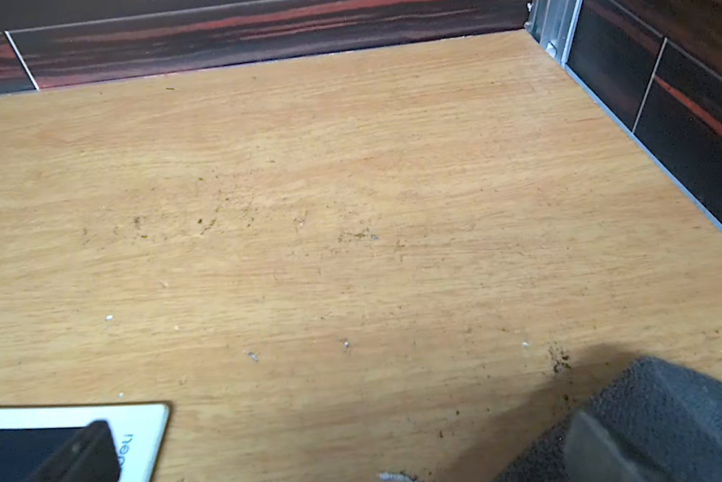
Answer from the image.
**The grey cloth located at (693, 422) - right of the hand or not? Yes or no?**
Yes

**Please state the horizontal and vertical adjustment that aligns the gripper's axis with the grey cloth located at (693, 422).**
113 millimeters right, 38 millimeters down

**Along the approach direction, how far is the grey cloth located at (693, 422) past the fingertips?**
34 millimeters

